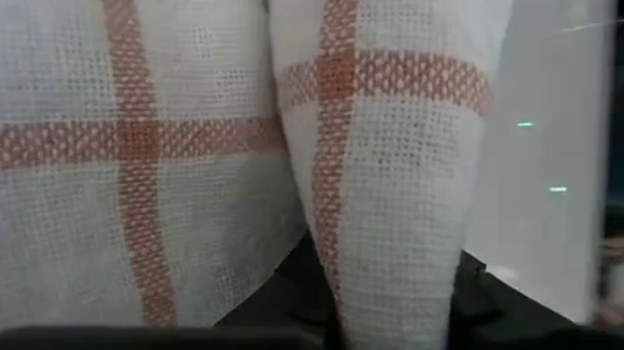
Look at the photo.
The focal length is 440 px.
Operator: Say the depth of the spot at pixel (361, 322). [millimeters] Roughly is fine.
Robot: 70 millimeters
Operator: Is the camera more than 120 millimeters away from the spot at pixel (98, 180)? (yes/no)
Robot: no
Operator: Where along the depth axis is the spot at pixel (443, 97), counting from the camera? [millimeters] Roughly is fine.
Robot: 71 millimeters
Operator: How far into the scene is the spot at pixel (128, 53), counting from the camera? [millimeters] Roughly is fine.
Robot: 84 millimeters
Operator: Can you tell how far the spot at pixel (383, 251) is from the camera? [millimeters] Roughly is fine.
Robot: 70 millimeters
